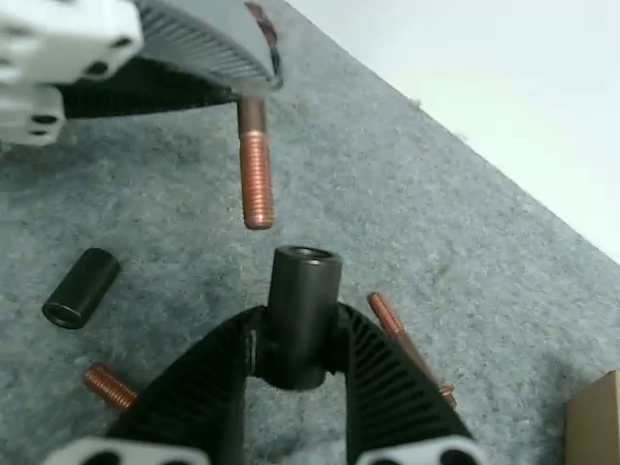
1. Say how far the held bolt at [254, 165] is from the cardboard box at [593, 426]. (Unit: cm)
Estimated: 22.5 centimeters.
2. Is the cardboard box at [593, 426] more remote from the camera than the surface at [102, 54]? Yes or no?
yes
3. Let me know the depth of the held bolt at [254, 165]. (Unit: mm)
The held bolt at [254, 165] sits about 133 millimeters away.
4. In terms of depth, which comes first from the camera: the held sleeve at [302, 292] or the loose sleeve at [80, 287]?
Going with the held sleeve.
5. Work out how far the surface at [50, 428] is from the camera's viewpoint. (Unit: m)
Around 0.161 meters.
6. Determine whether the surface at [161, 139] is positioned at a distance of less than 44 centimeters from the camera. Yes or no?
yes
